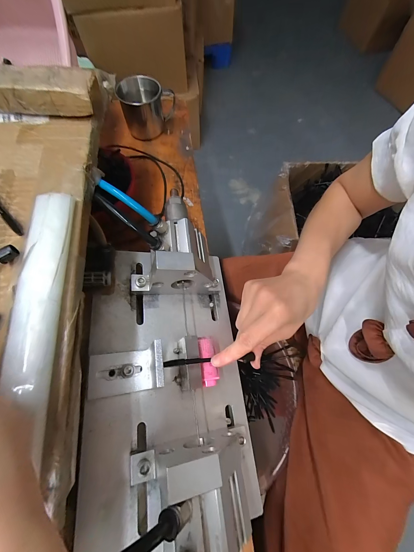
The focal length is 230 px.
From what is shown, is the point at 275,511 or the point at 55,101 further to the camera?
the point at 275,511

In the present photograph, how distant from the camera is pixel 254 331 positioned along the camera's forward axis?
209 mm

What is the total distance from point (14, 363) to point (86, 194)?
0.464ft

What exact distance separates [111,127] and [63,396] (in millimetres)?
472

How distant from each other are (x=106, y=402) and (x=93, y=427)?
0.02 m

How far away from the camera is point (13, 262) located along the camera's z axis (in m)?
0.17

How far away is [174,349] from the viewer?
24.9 centimetres

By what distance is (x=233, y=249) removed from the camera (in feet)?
5.30

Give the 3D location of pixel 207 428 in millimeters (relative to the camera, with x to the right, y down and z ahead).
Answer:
(1, 152, 226)

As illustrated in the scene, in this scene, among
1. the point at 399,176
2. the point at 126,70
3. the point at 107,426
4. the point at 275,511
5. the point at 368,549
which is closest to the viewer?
the point at 107,426

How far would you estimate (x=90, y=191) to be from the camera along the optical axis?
0.676 feet

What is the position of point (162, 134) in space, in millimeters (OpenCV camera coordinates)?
(-85, -267, 428)

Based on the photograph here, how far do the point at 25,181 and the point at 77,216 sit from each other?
62 mm

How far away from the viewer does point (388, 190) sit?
27.0 cm

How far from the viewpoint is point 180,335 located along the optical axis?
0.843 ft

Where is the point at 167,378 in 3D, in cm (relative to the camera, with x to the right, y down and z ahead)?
(-4.2, 10.7, 23.6)

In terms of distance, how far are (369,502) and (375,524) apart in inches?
0.80

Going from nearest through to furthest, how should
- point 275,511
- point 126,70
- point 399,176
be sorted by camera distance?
1. point 399,176
2. point 275,511
3. point 126,70

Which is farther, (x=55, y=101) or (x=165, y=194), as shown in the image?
(x=165, y=194)

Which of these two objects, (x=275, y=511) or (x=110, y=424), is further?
(x=275, y=511)

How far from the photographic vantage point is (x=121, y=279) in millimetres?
261

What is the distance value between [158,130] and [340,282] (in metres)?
0.42

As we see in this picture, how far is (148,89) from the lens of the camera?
40.3cm
